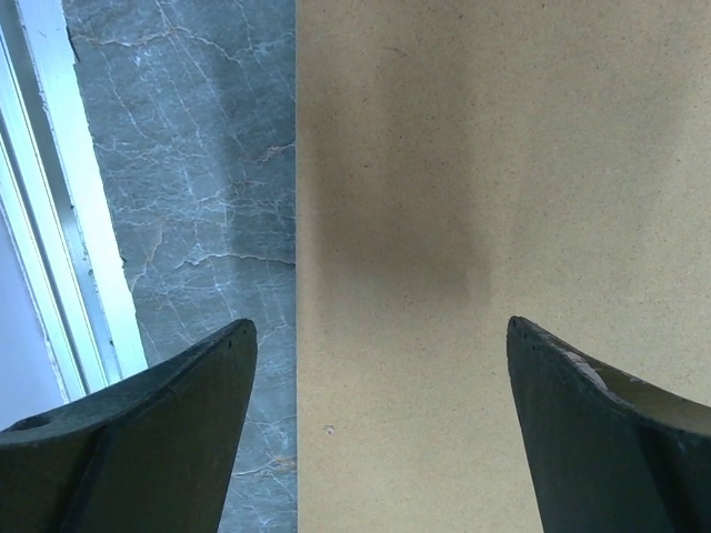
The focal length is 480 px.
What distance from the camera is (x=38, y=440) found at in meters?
0.062

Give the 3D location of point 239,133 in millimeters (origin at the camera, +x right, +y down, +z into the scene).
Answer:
(-36, -42, 154)

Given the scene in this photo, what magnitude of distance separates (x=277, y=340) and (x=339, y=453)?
5.9cm

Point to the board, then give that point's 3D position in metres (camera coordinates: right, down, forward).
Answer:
(573, 167), at (0.067, -0.031, 0.144)

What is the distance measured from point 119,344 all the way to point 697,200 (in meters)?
0.229

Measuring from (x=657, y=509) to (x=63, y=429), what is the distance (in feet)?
0.278

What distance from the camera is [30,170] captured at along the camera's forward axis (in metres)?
0.192

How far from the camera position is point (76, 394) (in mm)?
277

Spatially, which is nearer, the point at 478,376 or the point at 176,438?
the point at 176,438

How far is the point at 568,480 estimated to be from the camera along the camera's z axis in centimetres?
9.6

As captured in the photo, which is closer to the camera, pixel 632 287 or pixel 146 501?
pixel 146 501

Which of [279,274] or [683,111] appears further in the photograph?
[279,274]

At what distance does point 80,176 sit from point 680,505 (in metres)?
0.188

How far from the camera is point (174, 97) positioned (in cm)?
15.1

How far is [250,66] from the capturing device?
14.4 centimetres

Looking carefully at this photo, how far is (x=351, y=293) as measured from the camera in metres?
0.172

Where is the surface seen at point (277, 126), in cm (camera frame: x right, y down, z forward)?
(-2.4, -4.4, 15.1)

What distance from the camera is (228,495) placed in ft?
0.741

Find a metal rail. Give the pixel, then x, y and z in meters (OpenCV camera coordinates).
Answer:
(40, 222), at (-0.131, -0.018, 0.208)
